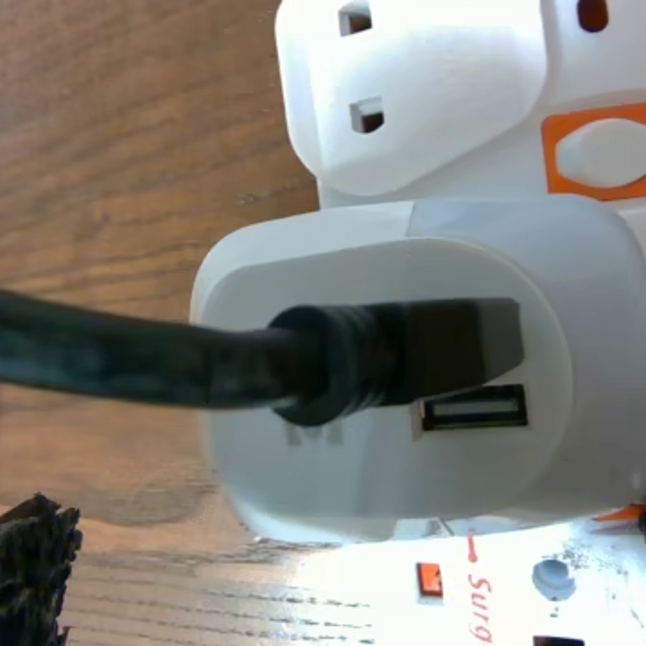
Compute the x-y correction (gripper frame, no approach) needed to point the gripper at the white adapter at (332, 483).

right by 0 millimeters and up by 17 millimeters

